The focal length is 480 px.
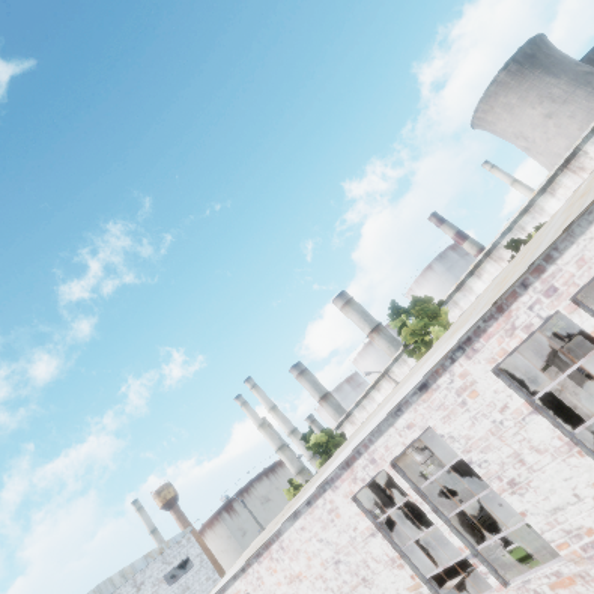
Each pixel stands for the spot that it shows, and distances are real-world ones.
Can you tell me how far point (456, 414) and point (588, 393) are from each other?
11.5ft

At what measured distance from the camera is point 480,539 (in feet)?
50.2

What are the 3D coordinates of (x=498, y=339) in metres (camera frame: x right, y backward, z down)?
(3.53, -9.30, 0.72)

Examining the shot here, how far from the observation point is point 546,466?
31.3 feet

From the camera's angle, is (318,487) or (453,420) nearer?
(453,420)

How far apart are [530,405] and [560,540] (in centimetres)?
267

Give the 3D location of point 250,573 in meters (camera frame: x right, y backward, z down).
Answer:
(-1.85, -17.87, 9.90)

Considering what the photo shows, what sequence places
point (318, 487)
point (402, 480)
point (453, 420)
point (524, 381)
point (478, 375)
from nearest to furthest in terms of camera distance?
point (478, 375) → point (453, 420) → point (402, 480) → point (318, 487) → point (524, 381)

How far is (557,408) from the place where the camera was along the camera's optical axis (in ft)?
71.2

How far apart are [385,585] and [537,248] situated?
31.0 feet

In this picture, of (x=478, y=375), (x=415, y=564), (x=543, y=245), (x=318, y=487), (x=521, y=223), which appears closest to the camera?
(x=543, y=245)

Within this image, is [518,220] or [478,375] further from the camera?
[518,220]

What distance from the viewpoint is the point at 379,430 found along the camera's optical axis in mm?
11805

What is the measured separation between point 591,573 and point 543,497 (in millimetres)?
1452

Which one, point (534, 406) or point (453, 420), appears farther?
point (453, 420)

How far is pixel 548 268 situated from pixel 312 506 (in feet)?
31.2

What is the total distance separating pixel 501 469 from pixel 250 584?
12.1 meters

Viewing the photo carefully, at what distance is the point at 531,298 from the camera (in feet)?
28.6

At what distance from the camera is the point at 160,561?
44.1m

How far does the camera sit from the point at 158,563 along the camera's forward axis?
43939mm

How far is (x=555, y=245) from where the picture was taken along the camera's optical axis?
8223 mm

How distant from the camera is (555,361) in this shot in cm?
1213

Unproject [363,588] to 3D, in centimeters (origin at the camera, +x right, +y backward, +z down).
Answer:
(164, -1399, 791)
